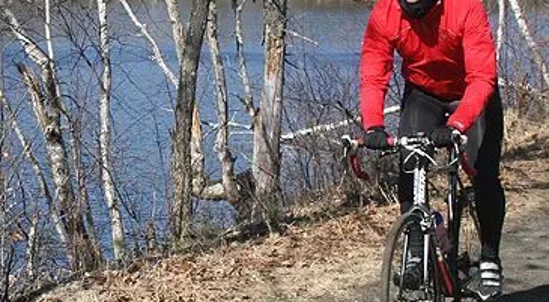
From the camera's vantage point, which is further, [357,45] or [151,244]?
[357,45]

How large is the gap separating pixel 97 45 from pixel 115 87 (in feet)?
13.9

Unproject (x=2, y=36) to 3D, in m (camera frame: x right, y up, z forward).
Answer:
(-2.78, 1.17, 12.59)

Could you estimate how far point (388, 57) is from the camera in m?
5.77

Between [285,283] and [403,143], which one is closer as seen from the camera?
[403,143]

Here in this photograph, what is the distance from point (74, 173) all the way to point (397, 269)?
7.07 metres

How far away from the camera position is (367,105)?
5.62 m

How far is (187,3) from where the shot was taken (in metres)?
31.5

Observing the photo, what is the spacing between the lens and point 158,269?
8.24 metres

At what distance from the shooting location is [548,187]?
11.4 metres

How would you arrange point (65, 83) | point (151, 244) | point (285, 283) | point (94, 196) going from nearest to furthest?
point (285, 283)
point (151, 244)
point (65, 83)
point (94, 196)

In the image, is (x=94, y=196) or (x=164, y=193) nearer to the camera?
(x=164, y=193)

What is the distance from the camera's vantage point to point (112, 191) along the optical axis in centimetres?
1272

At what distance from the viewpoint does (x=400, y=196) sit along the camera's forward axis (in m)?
5.85

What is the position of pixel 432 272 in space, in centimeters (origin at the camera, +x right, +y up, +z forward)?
(72, -56, 559)

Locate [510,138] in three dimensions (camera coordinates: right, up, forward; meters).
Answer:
(3.00, 0.15, 15.49)

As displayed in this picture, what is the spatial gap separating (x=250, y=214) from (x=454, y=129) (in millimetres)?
6574

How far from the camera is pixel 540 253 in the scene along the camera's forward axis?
28.8 feet

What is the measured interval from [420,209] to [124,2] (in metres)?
12.8

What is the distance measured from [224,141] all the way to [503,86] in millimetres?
4871

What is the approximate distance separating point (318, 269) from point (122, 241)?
397cm

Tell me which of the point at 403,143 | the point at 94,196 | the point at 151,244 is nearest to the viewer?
the point at 403,143

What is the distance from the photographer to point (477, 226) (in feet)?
20.8
